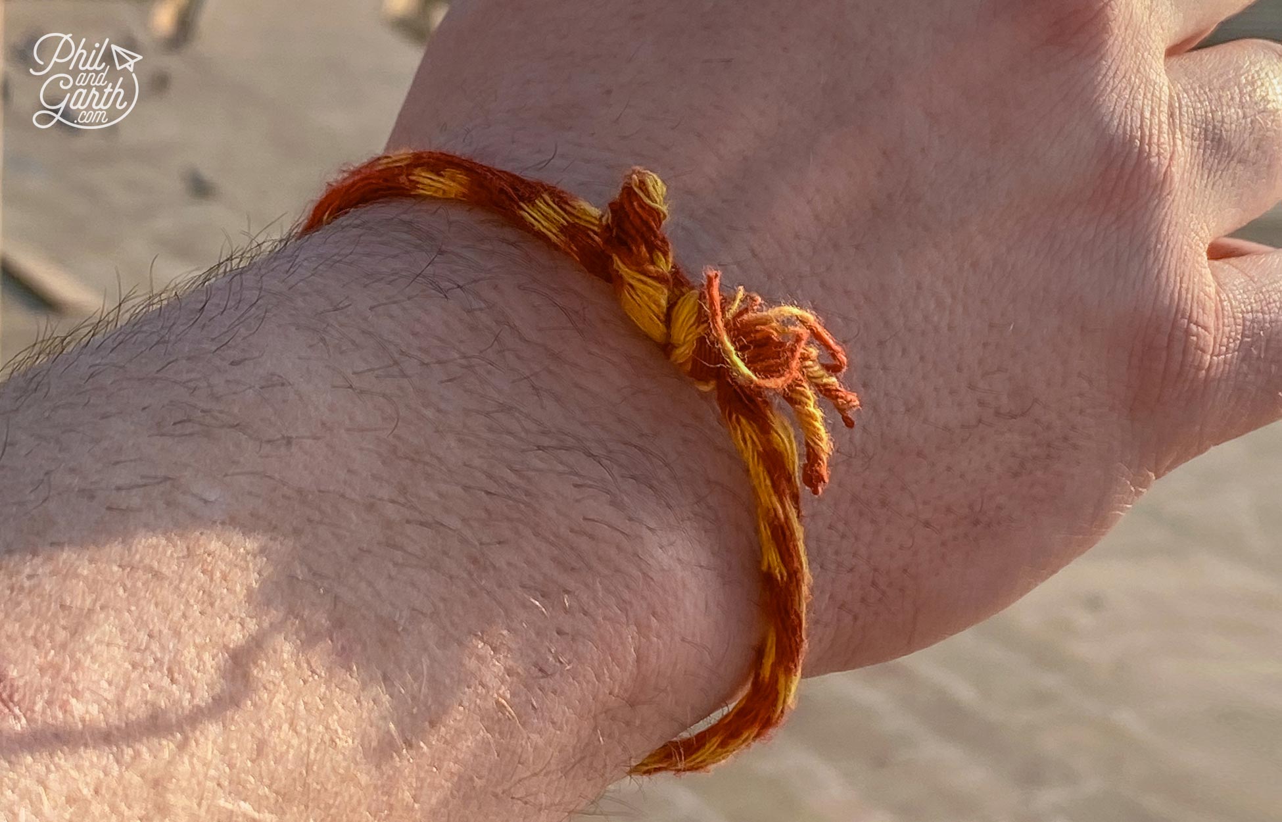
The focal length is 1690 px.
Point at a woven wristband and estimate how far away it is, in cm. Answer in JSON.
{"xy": [699, 352], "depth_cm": 16.5}
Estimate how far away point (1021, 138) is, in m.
0.188
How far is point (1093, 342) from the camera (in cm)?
18.9
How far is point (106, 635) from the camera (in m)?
0.144
